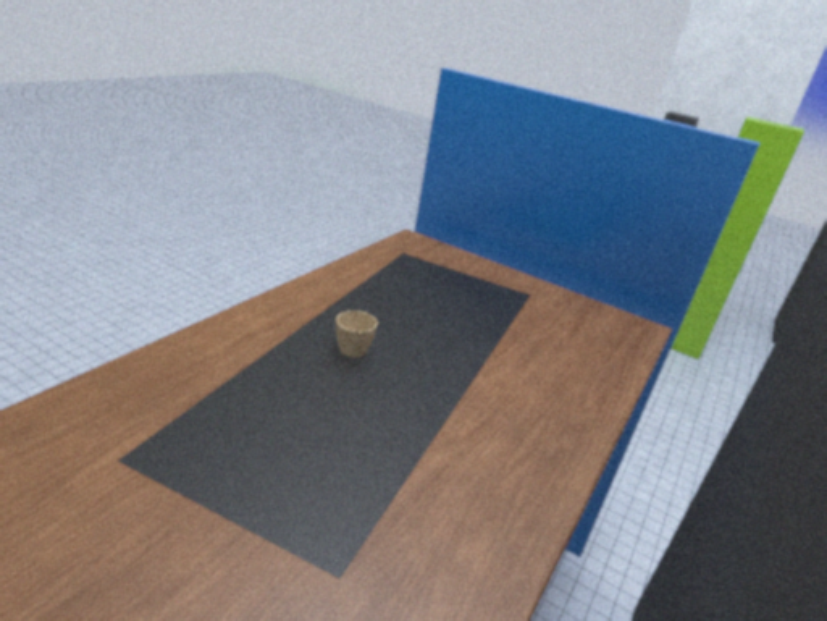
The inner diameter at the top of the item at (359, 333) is 5.2 cm.
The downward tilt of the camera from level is 29°.
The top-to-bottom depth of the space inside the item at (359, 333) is 4.4 cm.
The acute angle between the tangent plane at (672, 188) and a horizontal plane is 90°.
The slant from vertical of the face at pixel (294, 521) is 90°.
